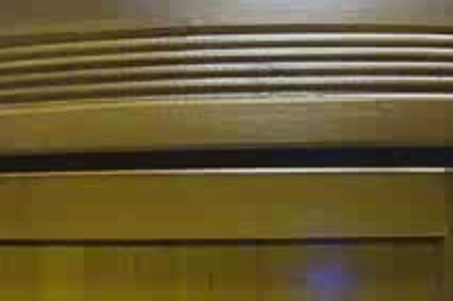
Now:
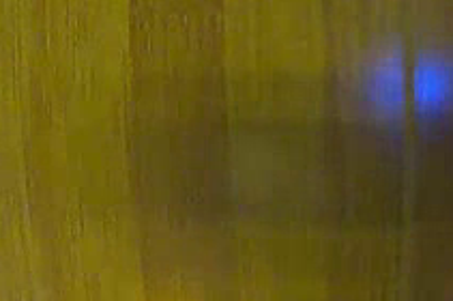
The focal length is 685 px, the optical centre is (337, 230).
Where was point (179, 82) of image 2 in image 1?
out of view
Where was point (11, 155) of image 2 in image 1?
out of view
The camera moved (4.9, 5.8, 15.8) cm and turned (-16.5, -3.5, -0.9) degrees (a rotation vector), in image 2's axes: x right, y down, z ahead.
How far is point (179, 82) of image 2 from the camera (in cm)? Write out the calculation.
In image 1: out of view, so can't triangulate
Depth by eye ≈ 12.6 cm
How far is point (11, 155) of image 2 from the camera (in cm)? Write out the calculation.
In image 1: out of view, so can't triangulate
Depth by eye ≈ 12.9 cm
